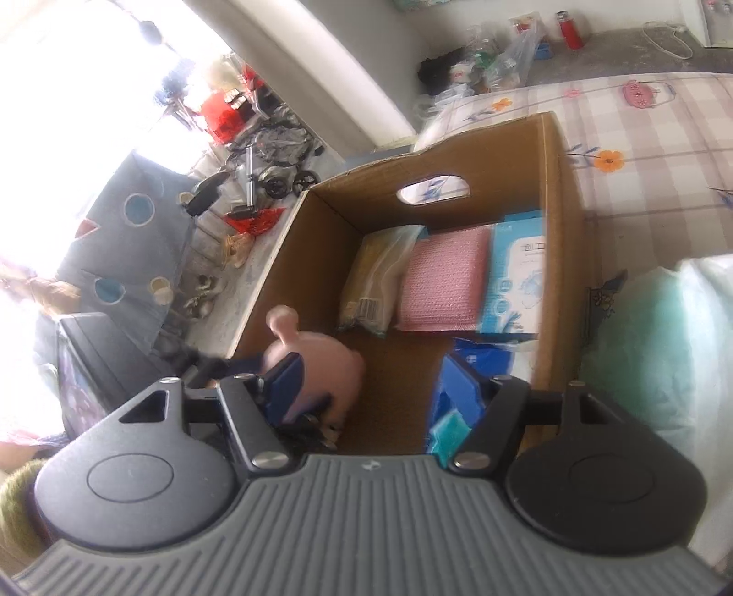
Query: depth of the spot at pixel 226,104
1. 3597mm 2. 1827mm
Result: 2
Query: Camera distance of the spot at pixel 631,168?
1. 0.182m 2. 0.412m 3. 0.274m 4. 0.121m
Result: 3
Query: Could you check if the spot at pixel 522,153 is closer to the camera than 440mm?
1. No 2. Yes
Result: 2
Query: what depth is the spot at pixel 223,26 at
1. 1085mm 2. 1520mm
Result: 1
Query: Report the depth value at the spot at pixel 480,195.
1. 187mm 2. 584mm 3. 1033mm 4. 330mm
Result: 4
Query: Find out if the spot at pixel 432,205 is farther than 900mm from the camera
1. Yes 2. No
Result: 2
